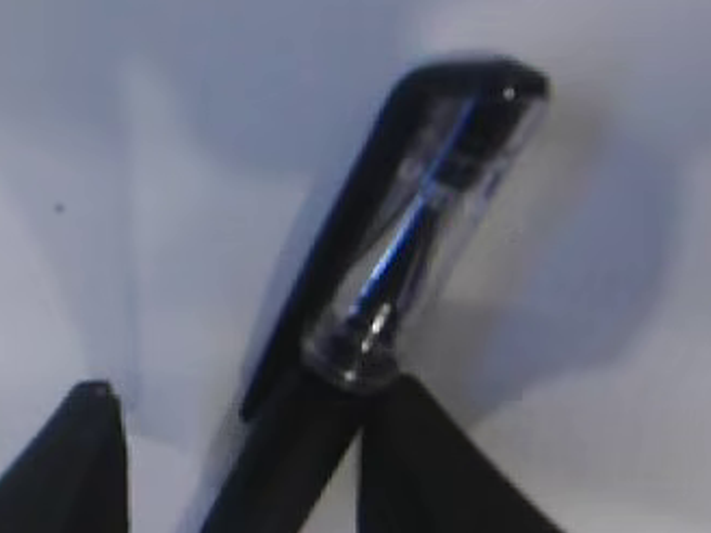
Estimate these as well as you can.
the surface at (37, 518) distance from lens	3.4 in
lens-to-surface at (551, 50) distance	4.0 in
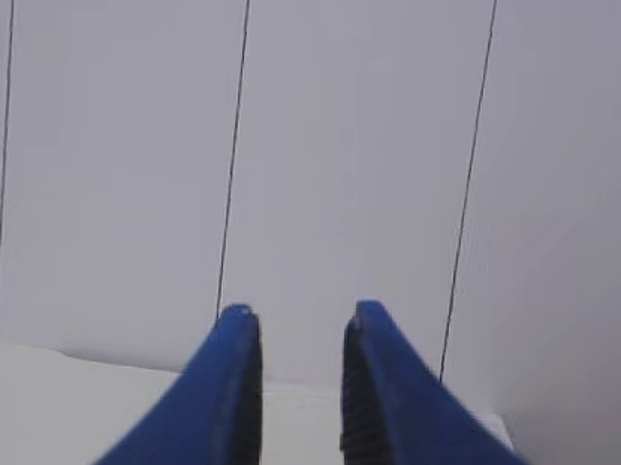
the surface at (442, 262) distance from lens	47.9 in
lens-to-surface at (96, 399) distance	47.0 in
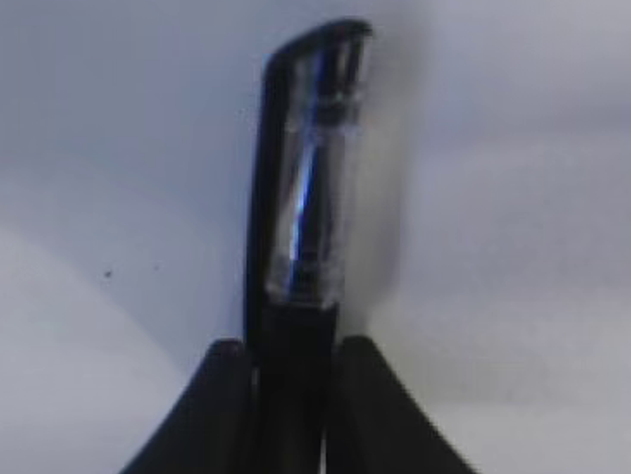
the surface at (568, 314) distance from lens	4.6 in
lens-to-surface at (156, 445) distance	3.5 in
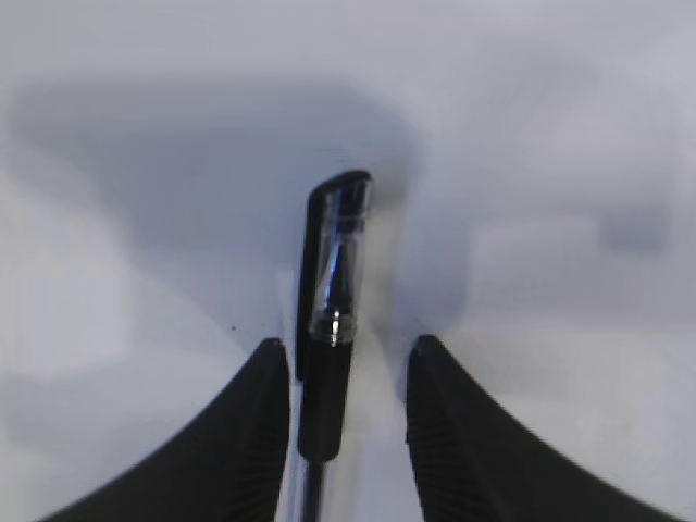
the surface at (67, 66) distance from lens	4.6 in
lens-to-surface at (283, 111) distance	4.3 in
